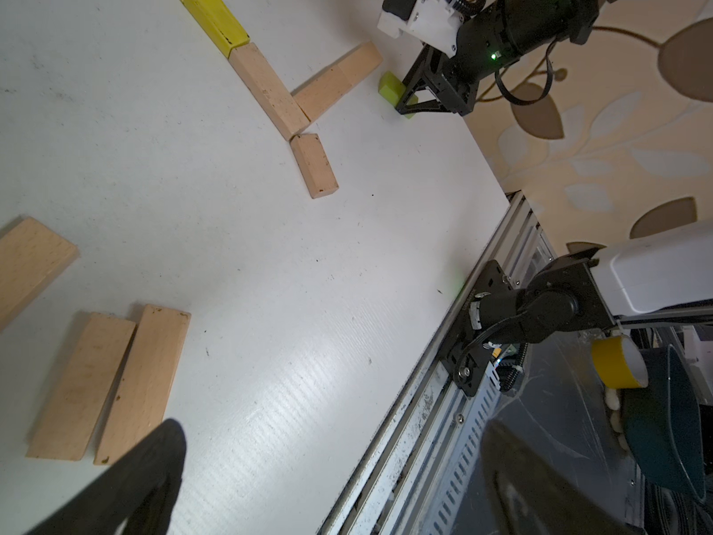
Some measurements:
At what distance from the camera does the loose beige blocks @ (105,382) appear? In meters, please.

Around 0.165 m.

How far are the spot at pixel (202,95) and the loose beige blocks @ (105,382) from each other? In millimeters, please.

roughly 226 mm

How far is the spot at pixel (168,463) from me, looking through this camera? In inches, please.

The spot at pixel (168,463) sits about 3.2 in away.

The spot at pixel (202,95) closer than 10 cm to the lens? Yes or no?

no

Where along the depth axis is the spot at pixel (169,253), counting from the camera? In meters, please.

Close to 0.211 m.

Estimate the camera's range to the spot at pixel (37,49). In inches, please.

Estimated at 7.4 in.

